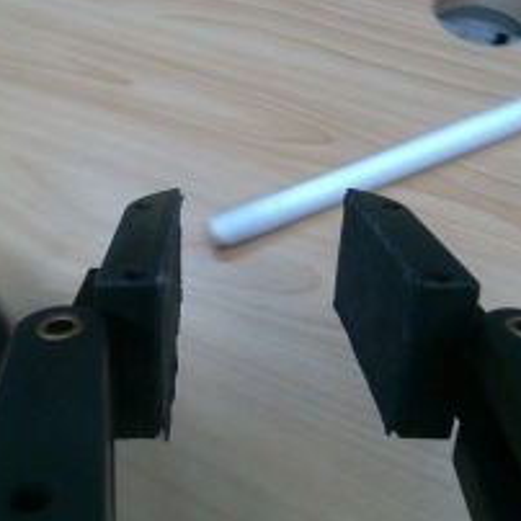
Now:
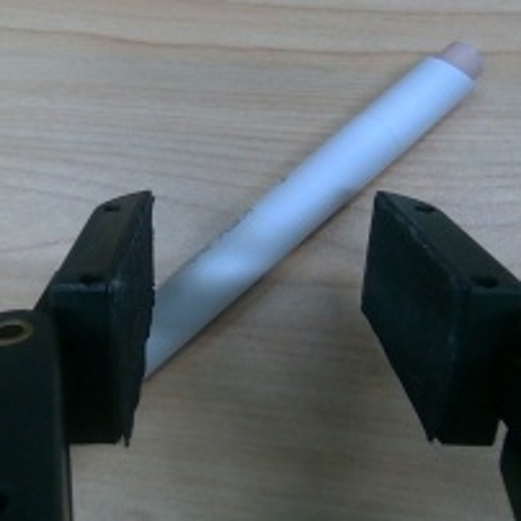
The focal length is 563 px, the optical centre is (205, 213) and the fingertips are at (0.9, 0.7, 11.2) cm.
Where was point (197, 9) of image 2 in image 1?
[391, 49]
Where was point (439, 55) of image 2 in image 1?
out of view
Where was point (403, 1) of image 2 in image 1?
[515, 72]
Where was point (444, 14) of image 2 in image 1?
out of view
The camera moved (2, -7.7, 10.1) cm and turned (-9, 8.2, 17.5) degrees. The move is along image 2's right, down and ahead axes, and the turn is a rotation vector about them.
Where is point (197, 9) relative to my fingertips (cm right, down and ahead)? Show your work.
Match in image 1: (391, 49)
Lens distortion: small
Corrected for the turn = (391, 49) rotated by (9, -8.2, -17.5) degrees = (243, -84)
Shift in y = -84 - 9 = -93 px
Pixels from centre = -84 - 213 = -297 px
Depth = (focal length * move down - pixels from centre * move ahead) / shift = (563 * (-7.7) - (-297) * 10.1) / (-93) = (-4335.1 - (-2999.7)) / (-93) = -1335.4 / (-93) = 14.4 cm
Right of the camera = (x - centre x) * depth / focal length = (197 - 205) * 14.4 / 563 = -0.2 cm
Down from the camera = (y - centre y) * depth / focal length = (9 - 213) * 14.4 / 563 = -5.2 cm
From the fingertips = (right, down, depth) - fingertips = (-0.2, -5.2, 14.4) - (0.9, 0.7, 11.2) = (-1.1, -5.9, 3.2) cm
Is that point where the fingertips would close? no
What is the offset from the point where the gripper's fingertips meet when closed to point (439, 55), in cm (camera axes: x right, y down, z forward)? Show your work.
Match in image 1: out of view, so can't triangulate
Depth by eye: about 12.6 cm
Right of the camera = (x - centre x) * depth / focal length = (439 - 205) * 12.6 / 563 = 5.2 cm
Down from the camera = (y - centre y) * depth / focal length = (55 - 213) * 12.6 / 563 = -3.5 cm
From the fingertips = (right, down, depth) - fingertips = (5.2, -3.5, 12.6) - (0.9, 0.7, 11.2) = (4.3, -4.2, 1.4) cm
Is that point where the fingertips would close? no
